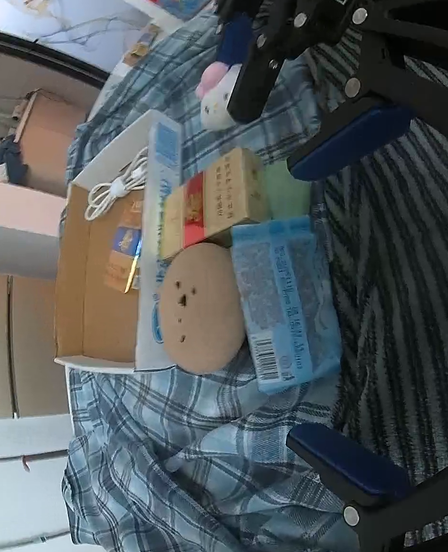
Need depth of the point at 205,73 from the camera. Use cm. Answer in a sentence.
It's about 14.1 centimeters away.

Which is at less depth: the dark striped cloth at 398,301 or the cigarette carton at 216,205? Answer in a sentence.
The dark striped cloth is in front.

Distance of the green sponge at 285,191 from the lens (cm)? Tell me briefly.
Roughly 17.3 centimeters from the viewpoint.

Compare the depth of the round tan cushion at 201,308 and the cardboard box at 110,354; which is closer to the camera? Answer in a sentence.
The closer one is the round tan cushion.

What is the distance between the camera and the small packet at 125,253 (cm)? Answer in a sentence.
It's roughly 25.8 centimeters from the lens.

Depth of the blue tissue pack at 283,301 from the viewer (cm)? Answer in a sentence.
It's about 12.6 centimeters away.

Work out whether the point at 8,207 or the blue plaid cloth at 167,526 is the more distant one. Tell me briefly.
Farther: the point at 8,207

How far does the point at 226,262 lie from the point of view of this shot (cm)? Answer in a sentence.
The depth is 16.8 centimeters.

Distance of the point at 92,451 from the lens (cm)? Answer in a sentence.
The depth is 28.6 centimeters.

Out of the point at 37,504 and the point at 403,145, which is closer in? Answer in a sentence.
The point at 403,145 is closer to the camera.

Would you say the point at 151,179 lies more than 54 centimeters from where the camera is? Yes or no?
No.

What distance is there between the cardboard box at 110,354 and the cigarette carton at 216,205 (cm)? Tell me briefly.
About 19.7 centimeters apart.

